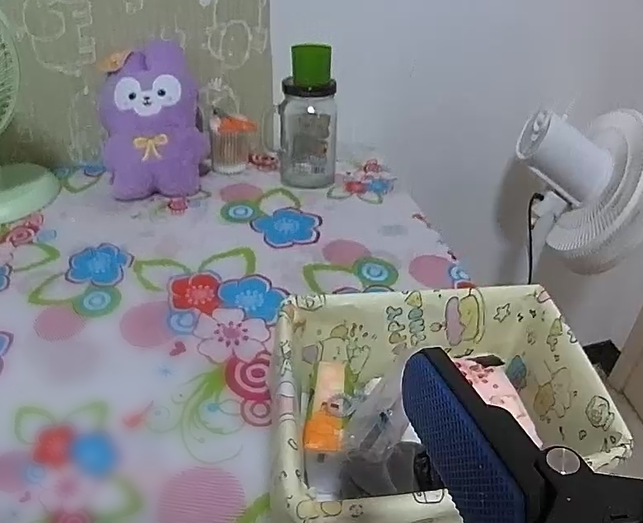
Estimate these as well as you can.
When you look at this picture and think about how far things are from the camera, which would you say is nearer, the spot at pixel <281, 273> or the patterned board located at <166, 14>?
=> spot at pixel <281, 273>
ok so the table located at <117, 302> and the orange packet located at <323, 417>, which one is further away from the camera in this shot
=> table
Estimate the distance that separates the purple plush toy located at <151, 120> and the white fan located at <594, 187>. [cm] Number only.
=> 69.2
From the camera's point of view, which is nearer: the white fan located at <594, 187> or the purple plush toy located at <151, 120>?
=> purple plush toy
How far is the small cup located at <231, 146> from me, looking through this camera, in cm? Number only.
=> 69.2
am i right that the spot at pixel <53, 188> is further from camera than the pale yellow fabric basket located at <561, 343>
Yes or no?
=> yes
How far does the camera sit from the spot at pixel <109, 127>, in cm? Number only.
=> 62.2
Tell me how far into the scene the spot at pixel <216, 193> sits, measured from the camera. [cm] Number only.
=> 66.2
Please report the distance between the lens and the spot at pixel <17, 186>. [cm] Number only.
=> 60.6
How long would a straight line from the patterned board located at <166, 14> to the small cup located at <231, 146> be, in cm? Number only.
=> 21.8
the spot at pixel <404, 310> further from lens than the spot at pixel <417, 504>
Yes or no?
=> yes
